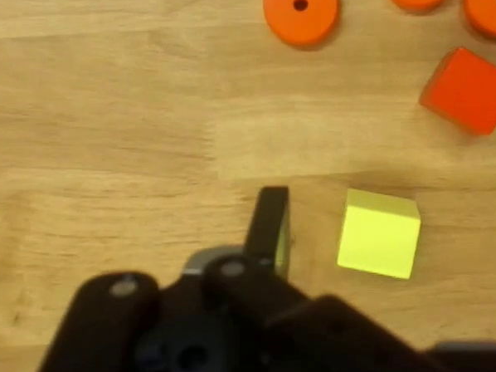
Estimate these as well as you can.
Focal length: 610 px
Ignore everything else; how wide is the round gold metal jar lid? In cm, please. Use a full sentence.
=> I don't see any round gold metal jar lid in this image.
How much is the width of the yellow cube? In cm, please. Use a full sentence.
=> To fit around the yellow cube, the fingers should spread 3.5 centimetres.
